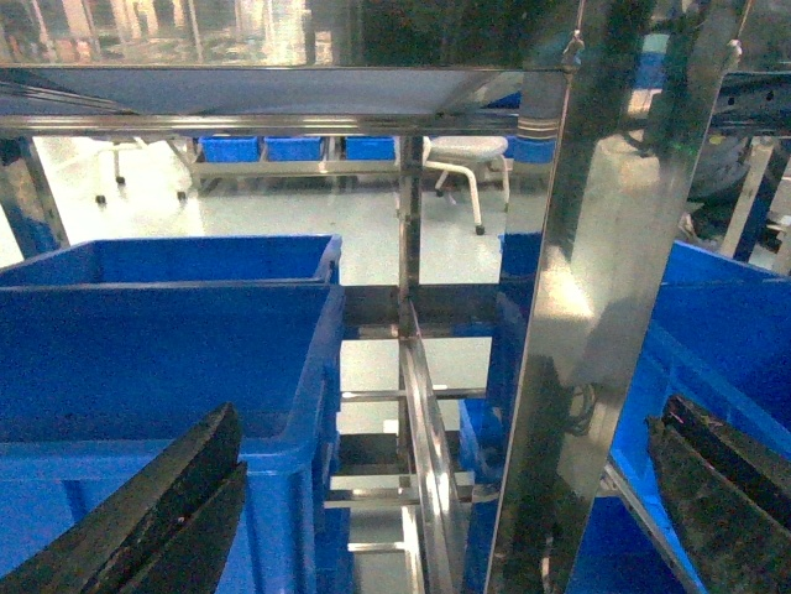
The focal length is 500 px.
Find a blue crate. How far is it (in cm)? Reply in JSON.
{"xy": [298, 259], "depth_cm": 96.5}
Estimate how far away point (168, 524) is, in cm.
7.5
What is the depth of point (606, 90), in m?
0.11
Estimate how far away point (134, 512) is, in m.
0.07
